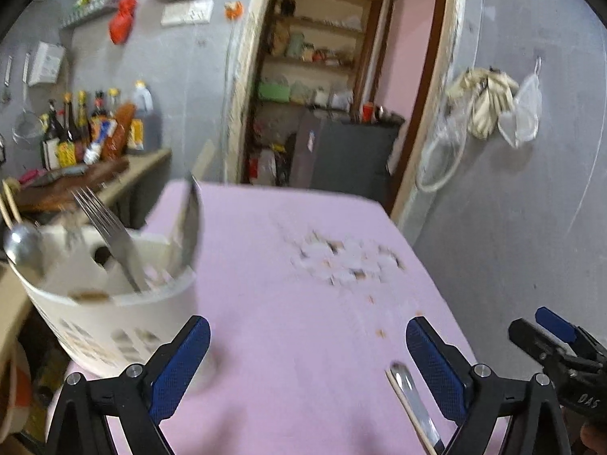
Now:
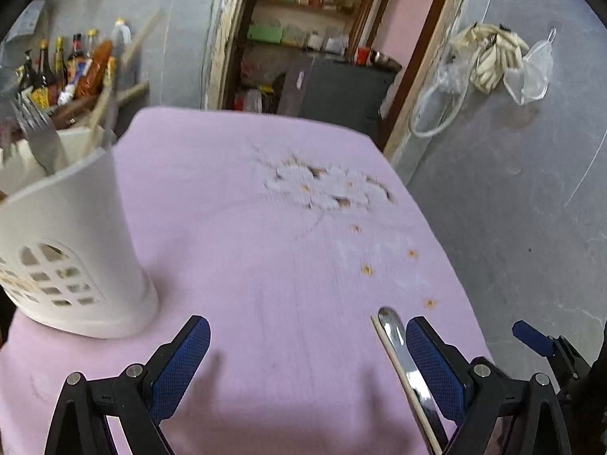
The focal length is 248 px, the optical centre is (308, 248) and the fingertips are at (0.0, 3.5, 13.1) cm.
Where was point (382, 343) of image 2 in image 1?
[395, 391]
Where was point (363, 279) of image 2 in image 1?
[378, 342]
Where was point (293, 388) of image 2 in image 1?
[317, 436]
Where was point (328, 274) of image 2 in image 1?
[349, 341]
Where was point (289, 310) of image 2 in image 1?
[318, 373]
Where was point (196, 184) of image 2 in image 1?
[234, 265]
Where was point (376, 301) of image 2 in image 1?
[389, 359]
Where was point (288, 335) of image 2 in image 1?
[319, 391]
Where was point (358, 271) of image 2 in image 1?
[374, 336]
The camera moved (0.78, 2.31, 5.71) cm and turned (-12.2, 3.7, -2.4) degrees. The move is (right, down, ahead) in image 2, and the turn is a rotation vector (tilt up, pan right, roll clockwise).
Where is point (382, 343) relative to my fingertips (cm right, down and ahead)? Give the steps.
Match in image 1: (395, 391)
Lens distortion: too large to triangulate
Depth by eye: about 18.4 cm
Right of the camera: about 6.0 cm
Down from the camera: about 7.6 cm
From the fingertips = (right, down, depth) - fingertips = (6.0, 7.6, 18.4) - (0.0, 3.5, 13.1) = (6.0, 4.1, 5.3) cm
Between the fingers? no
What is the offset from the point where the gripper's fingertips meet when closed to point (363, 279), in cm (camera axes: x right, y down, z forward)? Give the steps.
Match in image 1: (378, 342)
Lens distortion: small
With the camera's turn undone = (378, 342) rotated by (12.2, -3.7, 2.4) degrees = (355, 287)
Disparity in x = 355 - 363 = -8 px, too small to triangulate
Depth by eye: about 22.5 cm
Right of the camera = (x - centre x) * depth / focal length = (363 - 308) * 22.5 / 248 = 5.0 cm
Down from the camera = (y - centre y) * depth / focal length = (279 - 248) * 22.5 / 248 = 2.8 cm
From the fingertips = (right, down, depth) - fingertips = (5.0, 2.8, 22.5) - (0.0, 3.5, 13.1) = (5.0, -0.7, 9.4) cm
Between the fingers? no
